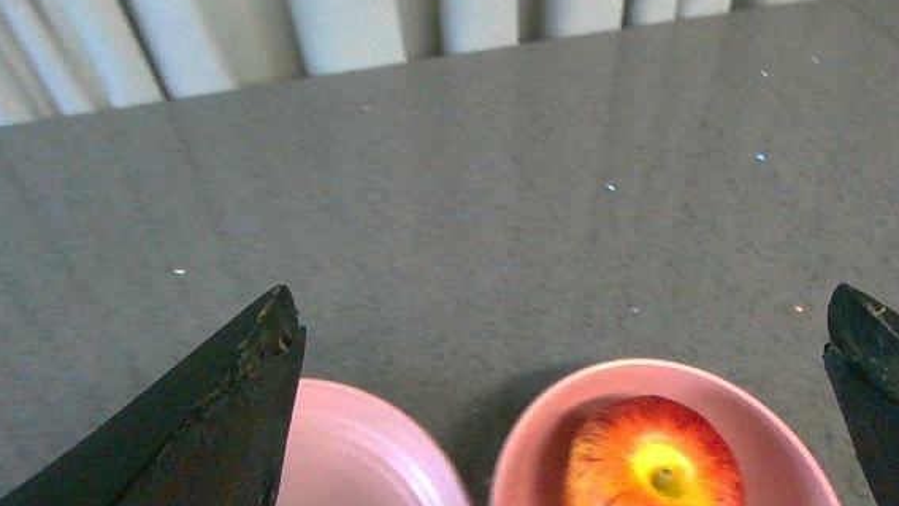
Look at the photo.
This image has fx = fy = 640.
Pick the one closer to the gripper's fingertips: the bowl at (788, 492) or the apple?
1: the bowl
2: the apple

2: the apple

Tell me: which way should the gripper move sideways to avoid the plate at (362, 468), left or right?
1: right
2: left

1: right

